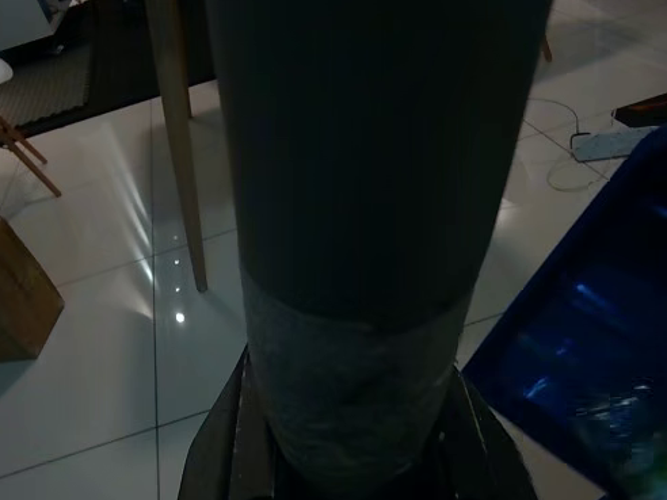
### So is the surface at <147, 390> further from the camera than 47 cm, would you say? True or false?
True

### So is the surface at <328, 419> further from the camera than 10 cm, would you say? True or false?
False

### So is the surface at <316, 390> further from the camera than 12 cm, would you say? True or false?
False

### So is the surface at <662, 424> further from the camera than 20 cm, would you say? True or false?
True

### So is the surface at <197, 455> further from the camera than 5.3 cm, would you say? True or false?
True

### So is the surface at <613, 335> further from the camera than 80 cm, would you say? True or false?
False

